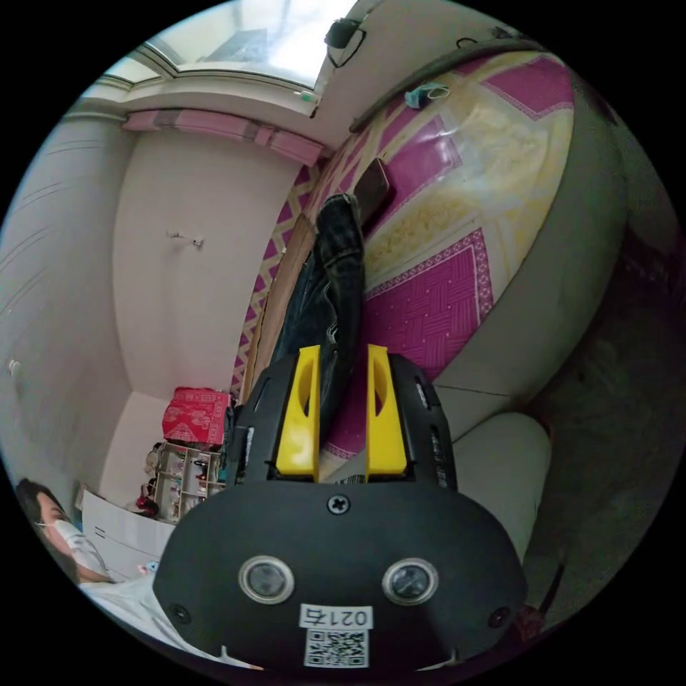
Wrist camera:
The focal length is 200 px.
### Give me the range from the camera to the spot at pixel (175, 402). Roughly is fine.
288 centimetres

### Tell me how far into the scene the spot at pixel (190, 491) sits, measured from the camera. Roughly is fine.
226 centimetres

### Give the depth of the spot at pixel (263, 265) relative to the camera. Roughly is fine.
227 centimetres

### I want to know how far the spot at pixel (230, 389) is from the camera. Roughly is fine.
348 centimetres

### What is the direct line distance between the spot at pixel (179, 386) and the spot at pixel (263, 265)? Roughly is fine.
296 centimetres

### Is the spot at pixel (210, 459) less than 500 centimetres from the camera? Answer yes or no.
yes

